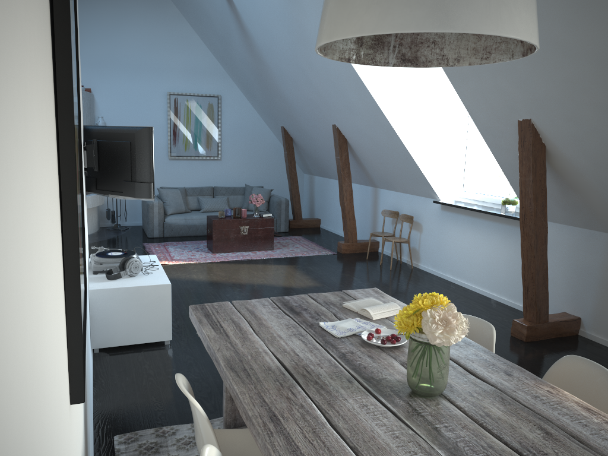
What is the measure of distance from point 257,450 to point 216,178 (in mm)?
8240

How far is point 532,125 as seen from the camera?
4.14 meters

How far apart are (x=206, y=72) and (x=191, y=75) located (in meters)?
0.28

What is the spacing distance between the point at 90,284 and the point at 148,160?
1.13m

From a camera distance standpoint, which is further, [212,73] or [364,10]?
[212,73]

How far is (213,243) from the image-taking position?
7.50 m

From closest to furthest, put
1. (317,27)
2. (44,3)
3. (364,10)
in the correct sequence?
1. (44,3)
2. (364,10)
3. (317,27)

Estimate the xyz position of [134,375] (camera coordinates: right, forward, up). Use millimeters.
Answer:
(-1186, 3683, -1032)

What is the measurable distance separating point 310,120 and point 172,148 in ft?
9.60

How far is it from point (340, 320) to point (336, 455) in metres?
1.15

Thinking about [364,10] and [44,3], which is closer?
[44,3]

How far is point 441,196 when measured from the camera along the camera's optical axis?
6.51m

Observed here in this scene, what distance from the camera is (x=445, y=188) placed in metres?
6.52

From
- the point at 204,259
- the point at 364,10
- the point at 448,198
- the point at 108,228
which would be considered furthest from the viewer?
the point at 108,228

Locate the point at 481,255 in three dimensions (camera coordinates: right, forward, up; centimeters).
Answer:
(198, 588, -30)

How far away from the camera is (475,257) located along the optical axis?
235 inches

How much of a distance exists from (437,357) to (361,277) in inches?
184

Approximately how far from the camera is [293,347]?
2261 mm

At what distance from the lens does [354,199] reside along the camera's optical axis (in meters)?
8.69

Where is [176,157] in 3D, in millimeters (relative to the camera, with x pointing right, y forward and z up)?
(-2349, 9665, 1302)

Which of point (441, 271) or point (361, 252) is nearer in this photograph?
point (441, 271)

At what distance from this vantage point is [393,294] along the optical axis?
580 cm

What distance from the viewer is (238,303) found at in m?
2.83
